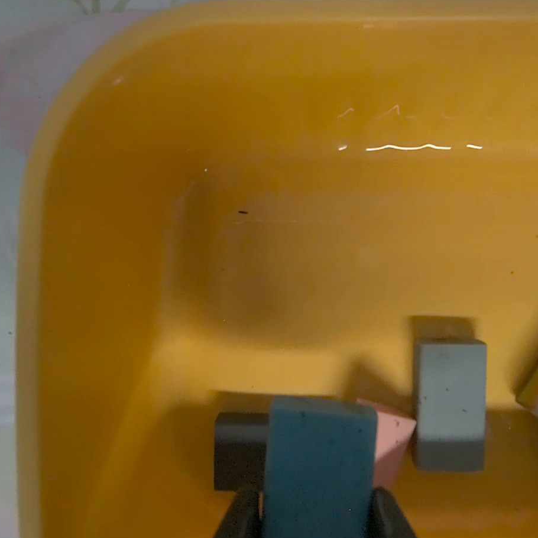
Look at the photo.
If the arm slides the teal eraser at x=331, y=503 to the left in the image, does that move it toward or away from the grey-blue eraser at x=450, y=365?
Away from
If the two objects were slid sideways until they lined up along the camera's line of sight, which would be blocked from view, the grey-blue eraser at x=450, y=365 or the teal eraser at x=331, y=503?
The grey-blue eraser
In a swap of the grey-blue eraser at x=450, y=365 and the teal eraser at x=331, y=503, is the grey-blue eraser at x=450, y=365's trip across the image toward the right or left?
Left
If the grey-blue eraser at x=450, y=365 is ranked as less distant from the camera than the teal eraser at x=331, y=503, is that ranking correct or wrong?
Wrong
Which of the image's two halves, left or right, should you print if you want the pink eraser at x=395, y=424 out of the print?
Left
